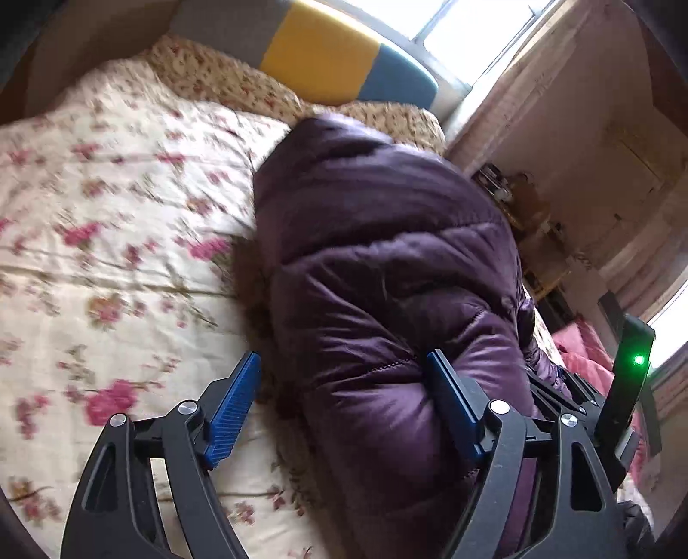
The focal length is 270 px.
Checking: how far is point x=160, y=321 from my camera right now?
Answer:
I'd say 4.6 in.
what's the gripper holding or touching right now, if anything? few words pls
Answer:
a puffy purple garment
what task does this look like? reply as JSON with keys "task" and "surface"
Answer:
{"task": "handling or folding a puffy garment", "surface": "bed"}
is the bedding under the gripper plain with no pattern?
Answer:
No, it has a floral print.
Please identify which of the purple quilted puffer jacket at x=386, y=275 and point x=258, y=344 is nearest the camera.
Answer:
The purple quilted puffer jacket at x=386, y=275.
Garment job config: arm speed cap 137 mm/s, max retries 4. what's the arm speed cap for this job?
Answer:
The arm speed cap is 137 mm/s.
